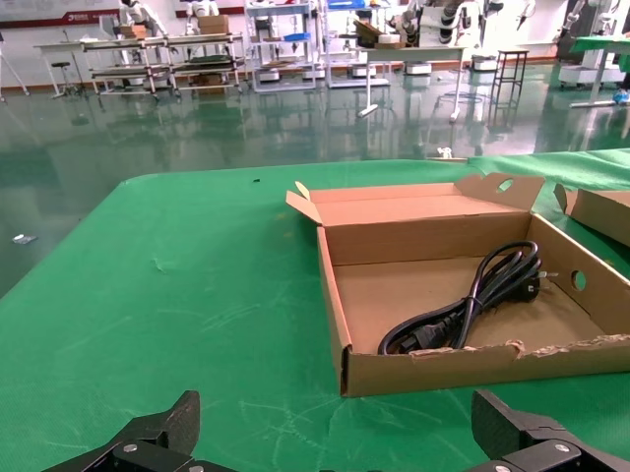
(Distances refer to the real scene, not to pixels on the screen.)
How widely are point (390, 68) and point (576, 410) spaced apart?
5.65 metres

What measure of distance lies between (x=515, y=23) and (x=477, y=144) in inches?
101.95

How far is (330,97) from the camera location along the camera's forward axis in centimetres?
443.0

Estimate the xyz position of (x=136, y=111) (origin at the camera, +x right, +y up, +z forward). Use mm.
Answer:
(-1967, 1370, 4287)

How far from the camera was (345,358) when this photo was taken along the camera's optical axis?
28.7 cm

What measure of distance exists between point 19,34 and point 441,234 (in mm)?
6256

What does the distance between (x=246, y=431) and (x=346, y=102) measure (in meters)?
4.22

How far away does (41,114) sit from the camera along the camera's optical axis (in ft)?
14.29

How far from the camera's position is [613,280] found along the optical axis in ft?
1.10

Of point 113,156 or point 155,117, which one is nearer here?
point 113,156

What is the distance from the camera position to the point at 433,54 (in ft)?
9.23

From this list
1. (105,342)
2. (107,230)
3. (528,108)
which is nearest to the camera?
(105,342)

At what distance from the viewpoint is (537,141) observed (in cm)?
290.8

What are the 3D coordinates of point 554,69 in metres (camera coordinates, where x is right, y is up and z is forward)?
(3.265, 2.222, 5.145)

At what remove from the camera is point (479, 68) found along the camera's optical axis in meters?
4.72

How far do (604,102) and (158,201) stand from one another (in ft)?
14.66

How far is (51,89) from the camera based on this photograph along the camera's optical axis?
199.49 inches

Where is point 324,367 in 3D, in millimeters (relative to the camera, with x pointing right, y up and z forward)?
(10, -112, 325)

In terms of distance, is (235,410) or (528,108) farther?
(528,108)

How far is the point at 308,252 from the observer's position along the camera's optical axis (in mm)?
493

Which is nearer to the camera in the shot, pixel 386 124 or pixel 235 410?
pixel 235 410

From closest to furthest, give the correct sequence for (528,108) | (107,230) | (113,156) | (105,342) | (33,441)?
(33,441) → (105,342) → (107,230) → (113,156) → (528,108)

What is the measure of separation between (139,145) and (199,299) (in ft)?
10.95
